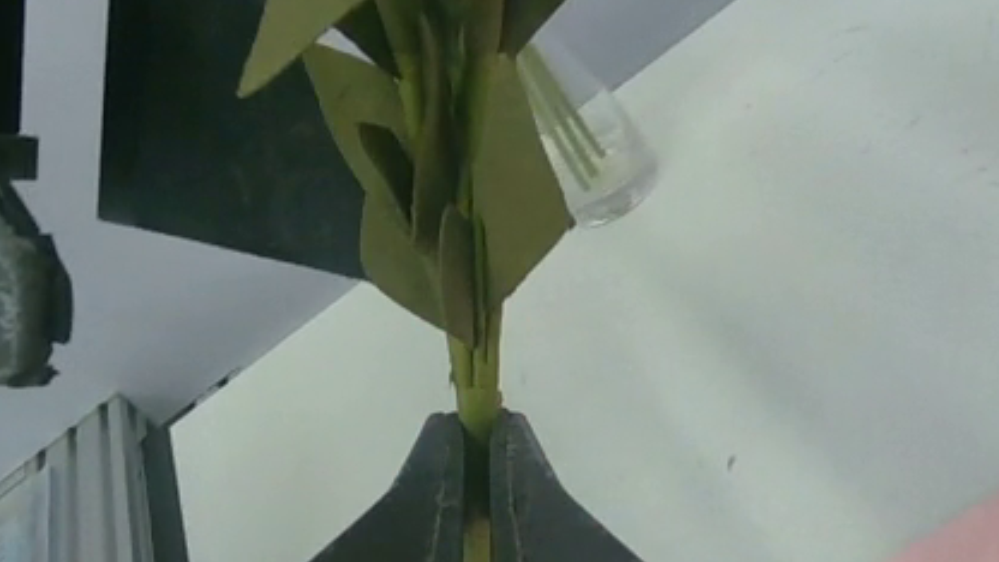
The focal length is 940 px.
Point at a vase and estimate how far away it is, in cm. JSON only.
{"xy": [591, 150], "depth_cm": 52.4}
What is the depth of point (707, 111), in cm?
56.3
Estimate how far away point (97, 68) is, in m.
0.575
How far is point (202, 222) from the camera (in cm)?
18.2
